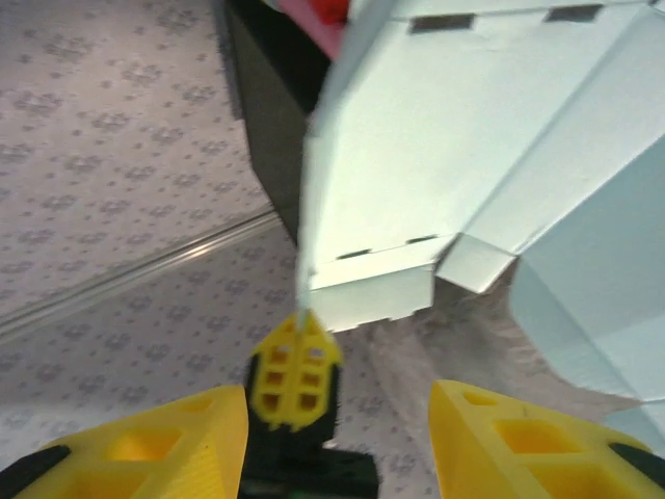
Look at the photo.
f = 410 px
**Question:** Find the depth of the spot at pixel column 321, row 181.
A. 0.154 meters B. 0.065 meters C. 0.100 meters D. 0.236 meters
**Answer:** A.

**Question:** Can you tell how far the spot at pixel column 503, row 346 is from the camera?
A. 0.089 meters B. 0.172 meters C. 0.046 meters D. 0.334 meters
**Answer:** D.

**Question:** how far away is the spot at pixel column 251, row 292 from the camera in this shot
A. 2.578 meters B. 0.878 meters C. 4.417 meters D. 1.505 meters
**Answer:** B.

**Question:** Estimate the extra distance from the camera to the spot at pixel column 207, row 157 compared with the spot at pixel column 375, row 67.
A. 0.956 meters B. 0.603 meters
**Answer:** B.

**Question:** Quick one: the spot at pixel column 268, row 281 or the spot at pixel column 505, row 411, which is farther out from the camera?
A. the spot at pixel column 268, row 281 B. the spot at pixel column 505, row 411
**Answer:** A.

